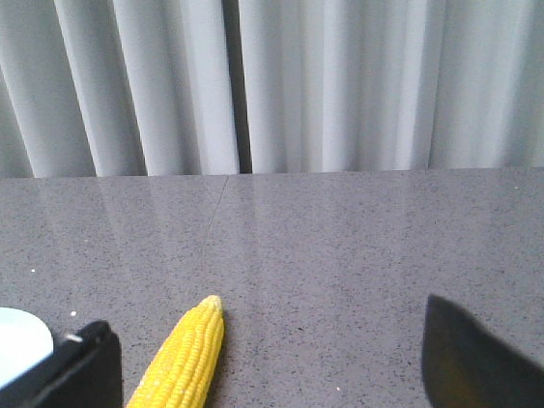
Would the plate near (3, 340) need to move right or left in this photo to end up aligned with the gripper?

right

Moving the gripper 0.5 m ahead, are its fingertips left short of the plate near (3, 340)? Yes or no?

no

